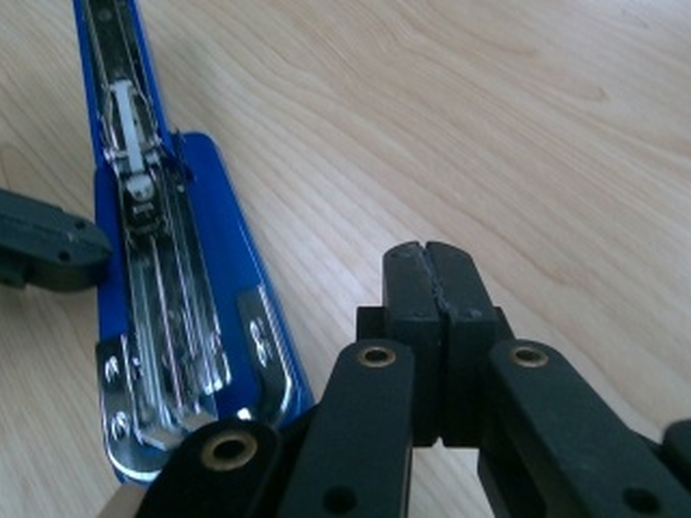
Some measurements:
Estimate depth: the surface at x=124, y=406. Roughly 137 mm.
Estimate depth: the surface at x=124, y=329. Roughly 153 mm.
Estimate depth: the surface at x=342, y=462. Roughly 52 mm.
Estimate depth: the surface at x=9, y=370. Roughly 165 mm.
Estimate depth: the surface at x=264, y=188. Roughly 196 mm.
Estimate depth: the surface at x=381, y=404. Roughly 60 mm.
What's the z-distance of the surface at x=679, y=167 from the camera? It's about 184 mm away.
